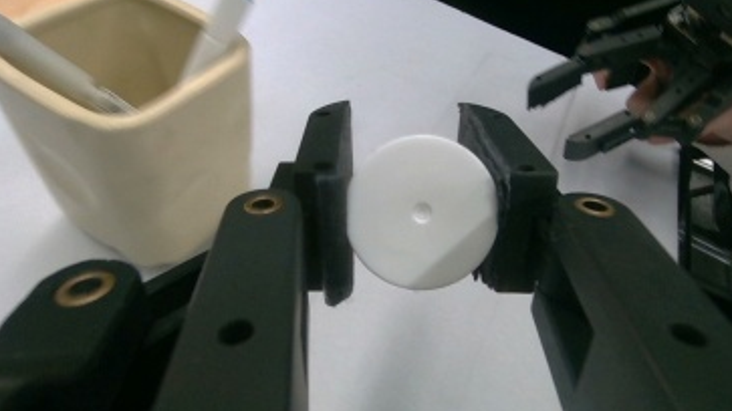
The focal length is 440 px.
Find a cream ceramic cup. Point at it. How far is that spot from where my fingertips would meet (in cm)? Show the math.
Where the fingertips would meet: at (394, 162), depth ≈ 10.8 cm
Cream ceramic cup: at (144, 172), depth ≈ 16.8 cm
Ahead = object depth - fingertip depth = 16.8 - 10.8 = 6.0 cm
Right of the fingertips ≈ -9.4 cm
Down from the fingertips ≈ 0.1 cm
Straight-line distance = √(ahead² + right² + down²) = √(6.0² + (-9.4)² + 0.1²) = 11.2 cm
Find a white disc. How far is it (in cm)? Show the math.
Location: (420, 188)
Opposite edges: (423, 135), (423, 289)
Size in the image = 289 - 135 = 154 px
Actual size ≈ 3.1 cm
Distance = focal length · actual size / size in the image = 440 · 3.1 / 154 = 8.9 cm
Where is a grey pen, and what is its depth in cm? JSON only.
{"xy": [3, 35], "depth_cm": 15.8}
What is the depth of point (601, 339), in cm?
6.0
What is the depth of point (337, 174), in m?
0.087
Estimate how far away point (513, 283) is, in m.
0.091
